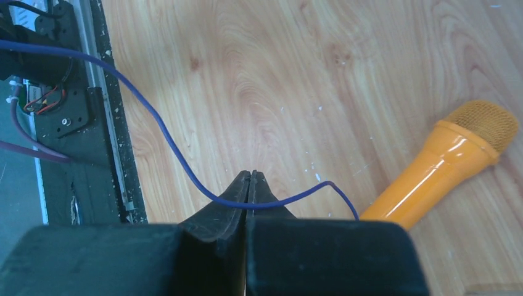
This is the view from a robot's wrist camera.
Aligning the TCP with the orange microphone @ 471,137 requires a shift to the right.
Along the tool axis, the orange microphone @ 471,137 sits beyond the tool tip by 5 cm.
